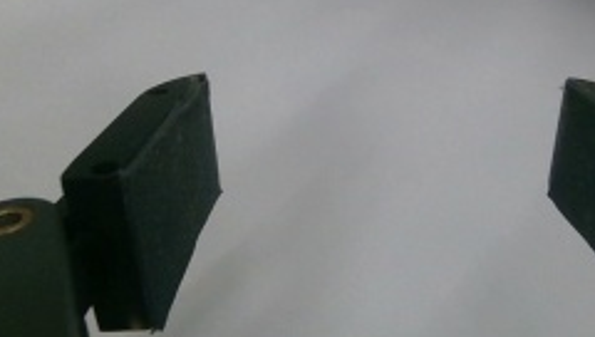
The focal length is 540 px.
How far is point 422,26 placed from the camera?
0.200m

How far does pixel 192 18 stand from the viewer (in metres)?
0.182

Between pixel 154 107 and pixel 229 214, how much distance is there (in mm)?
69

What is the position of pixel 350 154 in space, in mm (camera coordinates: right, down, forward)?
(17, -5, 172)

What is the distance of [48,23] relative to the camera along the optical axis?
171mm

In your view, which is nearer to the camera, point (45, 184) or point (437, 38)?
point (45, 184)

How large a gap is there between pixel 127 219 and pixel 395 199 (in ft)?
0.351

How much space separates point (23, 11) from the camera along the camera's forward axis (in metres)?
0.171

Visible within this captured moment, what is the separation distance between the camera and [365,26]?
195 mm

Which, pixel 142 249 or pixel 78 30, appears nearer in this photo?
pixel 142 249

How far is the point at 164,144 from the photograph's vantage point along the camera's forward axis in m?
0.085

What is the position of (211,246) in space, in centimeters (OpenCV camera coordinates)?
(-2.3, 2.1, 15.2)

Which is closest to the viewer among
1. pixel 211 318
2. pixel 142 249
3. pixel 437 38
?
pixel 142 249

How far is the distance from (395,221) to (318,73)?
57 mm

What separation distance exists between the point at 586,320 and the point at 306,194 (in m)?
0.097

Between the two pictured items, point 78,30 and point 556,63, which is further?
point 556,63

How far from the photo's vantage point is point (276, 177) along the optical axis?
16.4cm

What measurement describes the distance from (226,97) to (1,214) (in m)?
0.102

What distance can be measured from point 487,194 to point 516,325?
42 mm

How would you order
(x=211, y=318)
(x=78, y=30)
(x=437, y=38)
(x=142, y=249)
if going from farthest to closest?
(x=437, y=38)
(x=78, y=30)
(x=211, y=318)
(x=142, y=249)

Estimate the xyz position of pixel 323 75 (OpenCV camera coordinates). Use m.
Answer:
(0.009, -0.032, 0.183)

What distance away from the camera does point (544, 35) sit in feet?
0.695

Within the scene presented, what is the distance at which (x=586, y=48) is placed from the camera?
214mm
